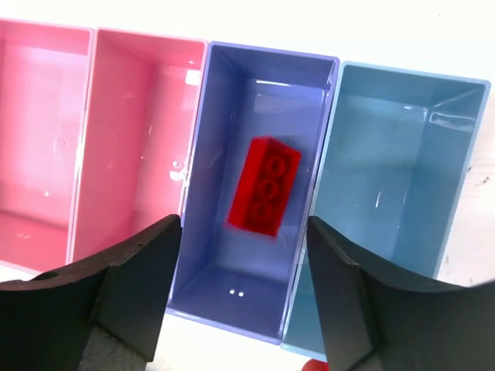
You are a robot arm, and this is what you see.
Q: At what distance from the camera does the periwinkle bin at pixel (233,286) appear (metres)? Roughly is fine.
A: Somewhere near 0.23 metres.
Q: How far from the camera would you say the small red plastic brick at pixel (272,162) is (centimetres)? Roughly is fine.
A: The small red plastic brick at pixel (272,162) sits about 21 centimetres away.
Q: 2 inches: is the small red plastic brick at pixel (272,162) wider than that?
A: No.
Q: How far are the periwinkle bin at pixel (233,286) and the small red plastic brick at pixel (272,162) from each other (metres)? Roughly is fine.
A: ~0.10 metres
